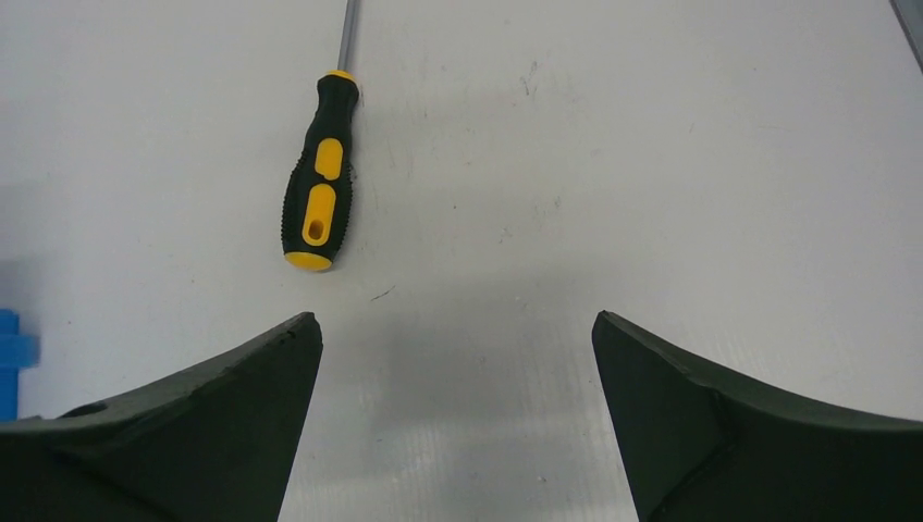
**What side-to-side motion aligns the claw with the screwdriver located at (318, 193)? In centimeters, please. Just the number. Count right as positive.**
-6.3

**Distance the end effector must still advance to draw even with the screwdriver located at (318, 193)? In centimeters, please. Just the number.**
7.8

